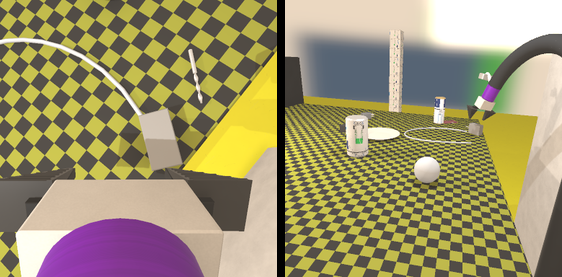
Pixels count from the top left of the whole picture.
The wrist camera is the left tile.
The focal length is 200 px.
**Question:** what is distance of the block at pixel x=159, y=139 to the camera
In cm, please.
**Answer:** 19.1 cm

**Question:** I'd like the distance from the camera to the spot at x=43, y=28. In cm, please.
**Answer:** 26.3 cm

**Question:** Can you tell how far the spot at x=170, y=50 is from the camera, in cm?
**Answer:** 24.5 cm

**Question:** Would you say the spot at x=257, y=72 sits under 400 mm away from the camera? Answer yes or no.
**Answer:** yes

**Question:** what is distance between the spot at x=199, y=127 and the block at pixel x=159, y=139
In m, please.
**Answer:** 0.067 m

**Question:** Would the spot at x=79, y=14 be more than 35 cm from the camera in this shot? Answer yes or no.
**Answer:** no

